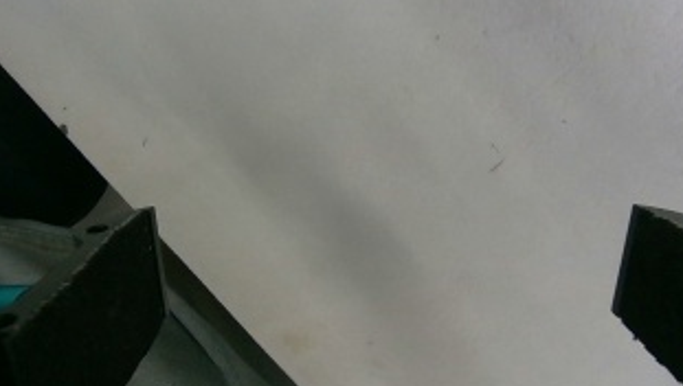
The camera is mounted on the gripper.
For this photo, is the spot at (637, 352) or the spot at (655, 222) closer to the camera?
spot at (655, 222)
